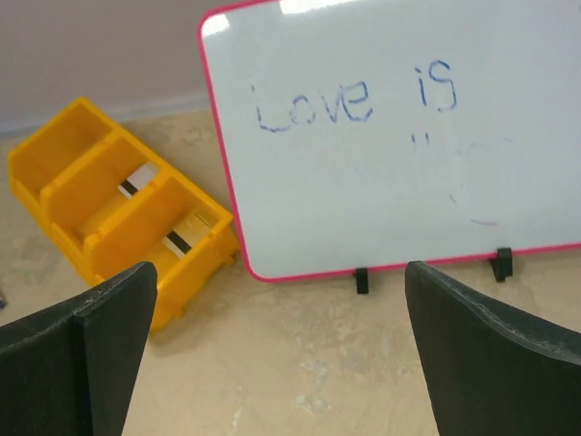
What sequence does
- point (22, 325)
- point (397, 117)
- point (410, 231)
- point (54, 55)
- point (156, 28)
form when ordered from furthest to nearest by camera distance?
1. point (54, 55)
2. point (156, 28)
3. point (410, 231)
4. point (397, 117)
5. point (22, 325)

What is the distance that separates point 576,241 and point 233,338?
0.38m

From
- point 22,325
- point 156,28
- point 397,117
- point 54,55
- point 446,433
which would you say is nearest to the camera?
point 22,325

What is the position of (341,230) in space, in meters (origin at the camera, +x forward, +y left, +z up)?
(0.462, -0.056, -0.014)

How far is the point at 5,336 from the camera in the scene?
79 mm

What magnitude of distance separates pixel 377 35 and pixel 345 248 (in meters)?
0.22

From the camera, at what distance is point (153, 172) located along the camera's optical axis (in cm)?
61.2

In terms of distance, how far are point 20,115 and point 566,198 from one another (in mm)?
852

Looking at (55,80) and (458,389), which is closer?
(458,389)

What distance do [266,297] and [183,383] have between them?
0.14 metres

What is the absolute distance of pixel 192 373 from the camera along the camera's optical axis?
1.552ft

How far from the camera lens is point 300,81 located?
0.42 metres

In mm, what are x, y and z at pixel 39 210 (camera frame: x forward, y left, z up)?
(574, 349, 11)

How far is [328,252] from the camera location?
0.47m

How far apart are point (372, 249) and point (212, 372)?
0.23 m

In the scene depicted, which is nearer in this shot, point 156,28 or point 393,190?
point 393,190

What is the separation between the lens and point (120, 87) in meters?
0.70

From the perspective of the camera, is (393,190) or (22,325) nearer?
(22,325)

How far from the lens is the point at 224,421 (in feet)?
1.45

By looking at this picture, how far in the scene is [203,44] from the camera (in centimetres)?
42.6

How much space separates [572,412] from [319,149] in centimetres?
39.1

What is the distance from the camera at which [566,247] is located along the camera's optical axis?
1.433ft

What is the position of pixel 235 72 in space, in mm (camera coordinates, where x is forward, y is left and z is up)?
(430, 56, 149)
